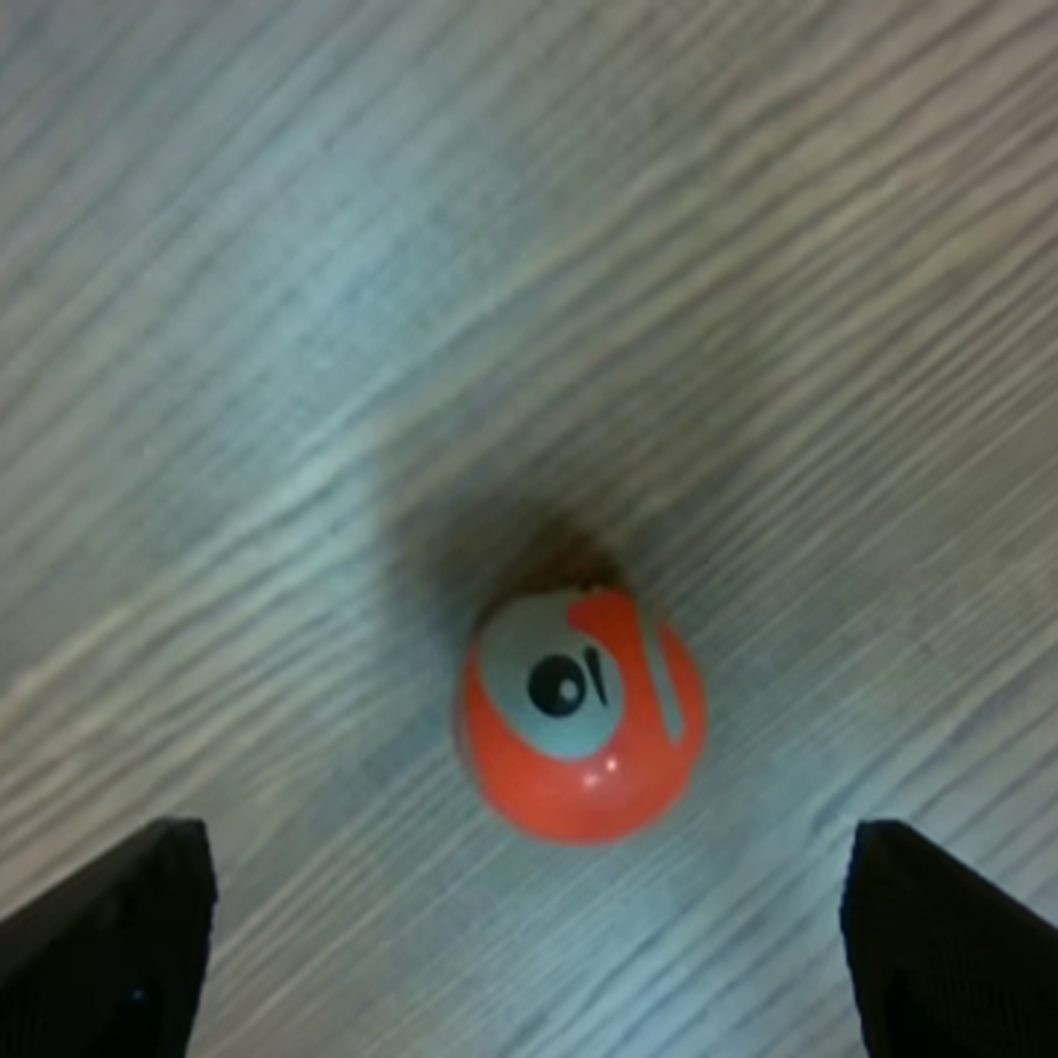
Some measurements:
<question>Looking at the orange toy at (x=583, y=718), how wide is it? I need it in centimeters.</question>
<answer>5.4 centimeters or so.</answer>
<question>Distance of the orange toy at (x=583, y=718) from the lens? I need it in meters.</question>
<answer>The camera is 0.198 meters from the orange toy at (x=583, y=718).</answer>
